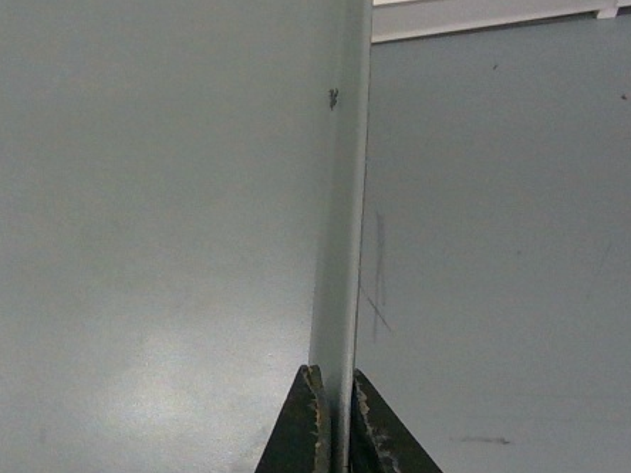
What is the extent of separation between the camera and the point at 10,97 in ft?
0.513

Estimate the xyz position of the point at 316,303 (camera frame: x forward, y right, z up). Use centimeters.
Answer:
(11.4, 0.0, -1.3)

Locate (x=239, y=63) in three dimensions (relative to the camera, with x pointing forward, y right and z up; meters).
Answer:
(0.154, -0.021, 0.047)

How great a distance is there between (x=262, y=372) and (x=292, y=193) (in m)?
0.041

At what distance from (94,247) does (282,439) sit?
0.237ft

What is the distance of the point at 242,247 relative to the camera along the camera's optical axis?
0.123 metres

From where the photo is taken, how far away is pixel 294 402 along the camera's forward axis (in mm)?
86

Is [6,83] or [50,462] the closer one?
[50,462]

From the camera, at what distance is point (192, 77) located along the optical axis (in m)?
0.153

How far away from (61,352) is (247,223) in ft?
0.159

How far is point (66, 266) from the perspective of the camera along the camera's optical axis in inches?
4.94

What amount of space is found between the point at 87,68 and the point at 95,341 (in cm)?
8.5

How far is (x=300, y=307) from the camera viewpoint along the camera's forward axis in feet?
0.377

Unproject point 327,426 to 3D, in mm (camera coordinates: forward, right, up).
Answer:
(83, 2, -28)

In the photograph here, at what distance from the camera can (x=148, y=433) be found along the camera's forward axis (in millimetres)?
106

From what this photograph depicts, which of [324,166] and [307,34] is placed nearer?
[324,166]

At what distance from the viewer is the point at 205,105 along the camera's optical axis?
0.482ft

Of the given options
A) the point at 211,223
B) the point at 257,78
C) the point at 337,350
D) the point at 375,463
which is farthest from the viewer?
the point at 257,78

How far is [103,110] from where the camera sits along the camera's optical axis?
0.150 m

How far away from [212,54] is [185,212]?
0.172 ft

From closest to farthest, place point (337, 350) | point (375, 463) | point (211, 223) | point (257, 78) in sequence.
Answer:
point (375, 463), point (337, 350), point (211, 223), point (257, 78)

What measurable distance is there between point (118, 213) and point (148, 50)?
0.184ft

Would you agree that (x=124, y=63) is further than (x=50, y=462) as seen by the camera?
Yes
